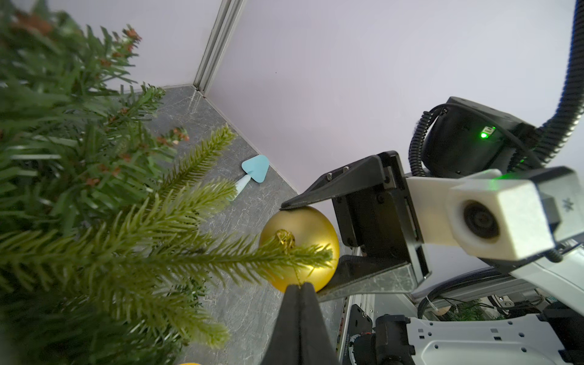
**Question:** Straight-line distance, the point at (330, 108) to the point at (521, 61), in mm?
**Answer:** 383 millimeters.

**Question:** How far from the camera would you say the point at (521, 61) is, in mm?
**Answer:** 402 millimeters.

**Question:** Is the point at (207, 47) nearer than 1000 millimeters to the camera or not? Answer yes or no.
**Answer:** Yes.

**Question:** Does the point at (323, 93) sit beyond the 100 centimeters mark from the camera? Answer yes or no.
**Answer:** No.

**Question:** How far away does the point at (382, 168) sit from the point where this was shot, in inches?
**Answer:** 5.9 inches.

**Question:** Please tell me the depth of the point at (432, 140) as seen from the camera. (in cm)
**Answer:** 17.4 centimeters.

